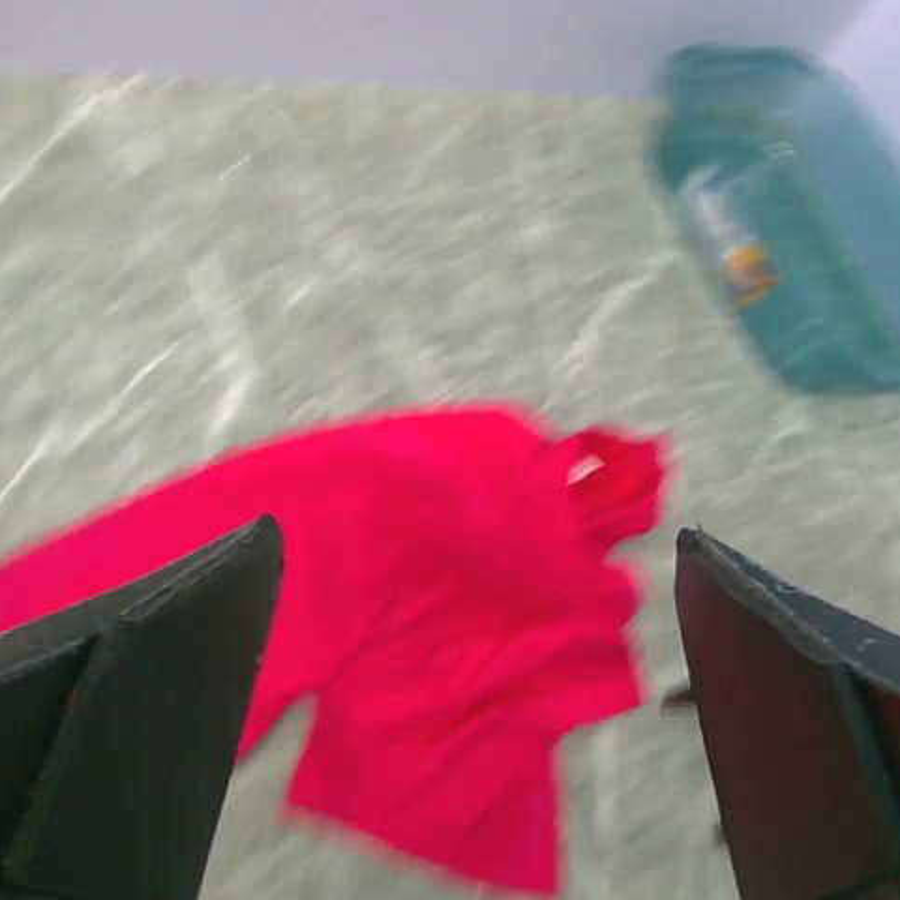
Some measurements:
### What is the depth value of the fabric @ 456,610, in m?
0.439 m

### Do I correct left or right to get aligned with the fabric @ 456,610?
Left

